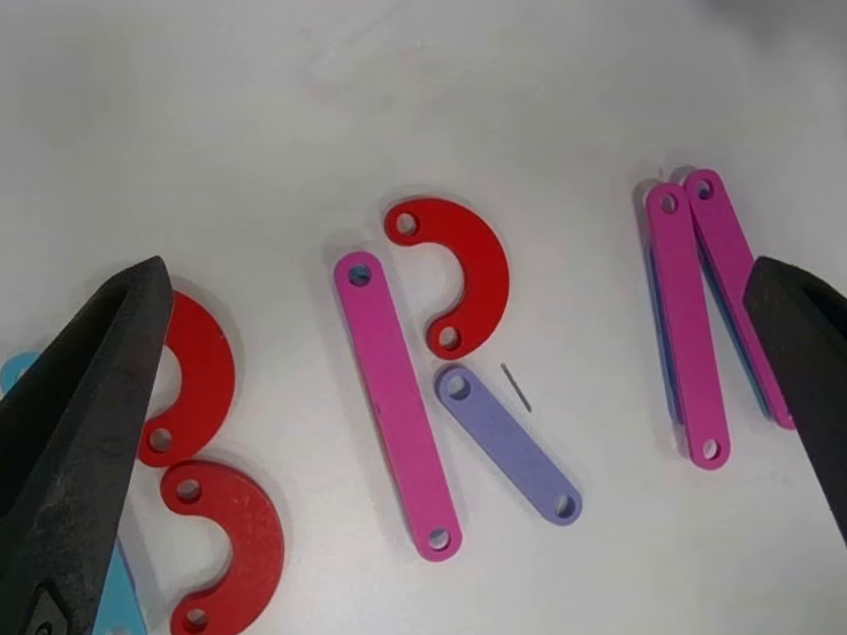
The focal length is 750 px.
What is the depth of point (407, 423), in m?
0.302
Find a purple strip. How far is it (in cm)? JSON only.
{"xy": [510, 445], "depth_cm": 31.8}
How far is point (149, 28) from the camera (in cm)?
29.0
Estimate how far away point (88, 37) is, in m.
0.285
